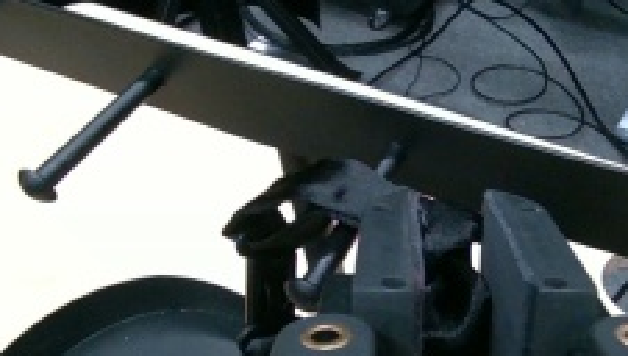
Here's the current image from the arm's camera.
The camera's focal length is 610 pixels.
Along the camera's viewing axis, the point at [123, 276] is 14.1 inches out.
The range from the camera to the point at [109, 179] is 16.6 inches.
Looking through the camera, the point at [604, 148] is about 49.8 inches away.
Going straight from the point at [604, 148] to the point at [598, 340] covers 53.1 inches.
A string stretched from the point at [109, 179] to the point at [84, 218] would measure 1.4 inches.
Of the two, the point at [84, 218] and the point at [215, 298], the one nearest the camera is the point at [215, 298].
